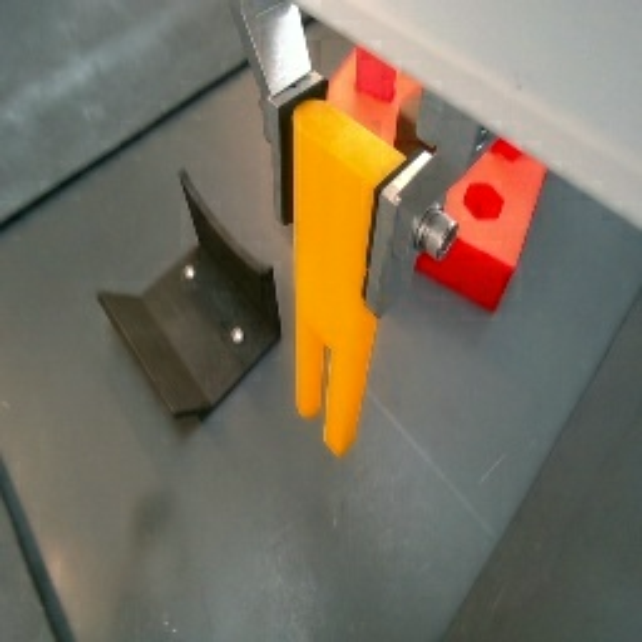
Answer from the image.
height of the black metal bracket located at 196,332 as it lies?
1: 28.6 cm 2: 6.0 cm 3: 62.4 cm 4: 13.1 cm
2
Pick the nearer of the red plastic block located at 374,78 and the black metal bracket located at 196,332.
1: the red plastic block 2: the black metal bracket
2
